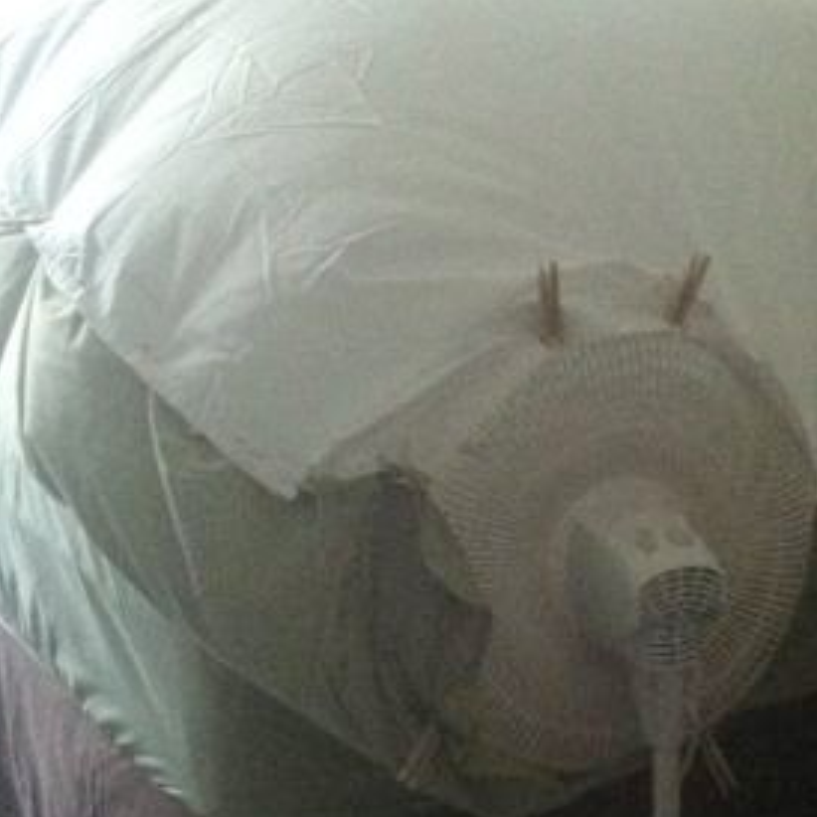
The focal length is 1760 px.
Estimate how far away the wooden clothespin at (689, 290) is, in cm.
126.0
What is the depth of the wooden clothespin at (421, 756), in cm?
128.1
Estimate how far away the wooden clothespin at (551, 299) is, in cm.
122.1
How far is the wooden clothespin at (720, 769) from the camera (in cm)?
147.5
